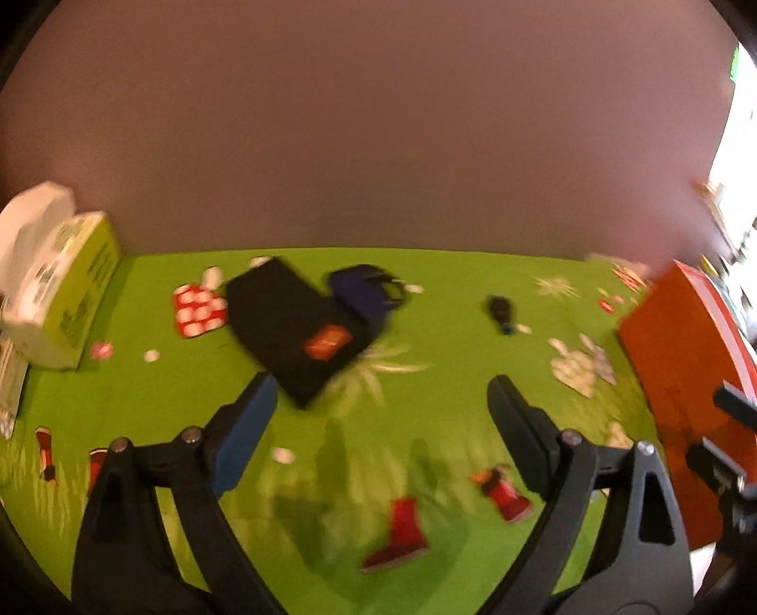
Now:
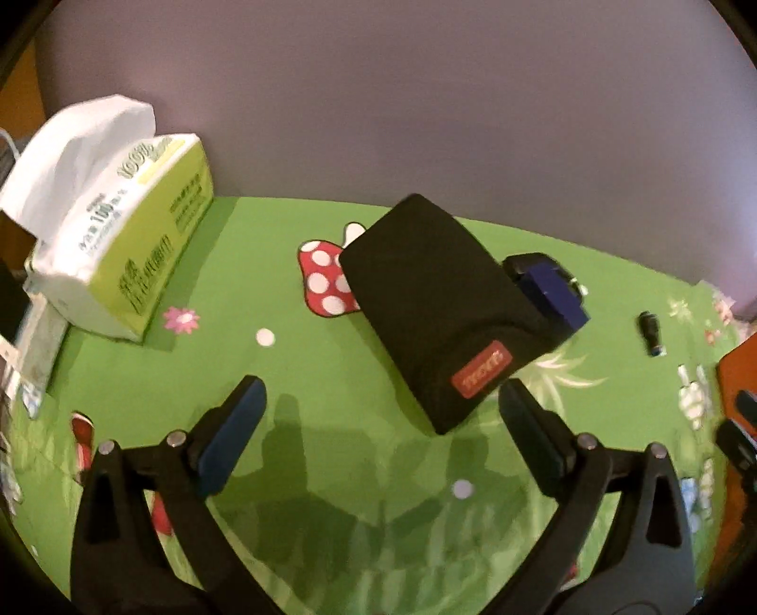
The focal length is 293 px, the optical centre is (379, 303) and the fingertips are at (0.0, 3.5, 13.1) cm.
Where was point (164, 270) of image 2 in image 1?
[89, 316]
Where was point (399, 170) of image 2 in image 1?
[245, 219]
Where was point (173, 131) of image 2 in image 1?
[88, 209]
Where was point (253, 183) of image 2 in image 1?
[146, 244]
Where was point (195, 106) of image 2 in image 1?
[100, 189]
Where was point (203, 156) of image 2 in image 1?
[109, 228]
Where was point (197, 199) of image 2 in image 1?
[107, 261]
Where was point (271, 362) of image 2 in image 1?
[163, 372]
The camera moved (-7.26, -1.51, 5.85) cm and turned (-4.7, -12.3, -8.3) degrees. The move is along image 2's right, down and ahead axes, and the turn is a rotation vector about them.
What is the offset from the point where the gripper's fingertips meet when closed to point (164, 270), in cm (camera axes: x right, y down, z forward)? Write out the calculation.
In image 1: (89, 316)
Lens distortion: too large to triangulate
Estimated depth ~ 15.0 cm
Right of the camera ~ -13.8 cm
Down from the camera ~ -2.1 cm
From the fingertips = (right, down, depth) - fingertips = (-13.8, -2.1, 15.0) - (0.0, 3.5, 13.1) = (-13.8, -5.6, 1.9) cm
Would closing now pinch that exact spot? no
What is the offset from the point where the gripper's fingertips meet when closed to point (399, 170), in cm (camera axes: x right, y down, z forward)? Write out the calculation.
In image 1: (245, 219)
Lens distortion: too large to triangulate
Estimated depth ~ 19.8 cm
Right of the camera ~ 1.4 cm
Down from the camera ~ -9.7 cm
From the fingertips = (right, down, depth) - fingertips = (1.4, -9.7, 19.8) - (0.0, 3.5, 13.1) = (1.4, -13.2, 6.7) cm
Would closing now pinch that exact spot? no
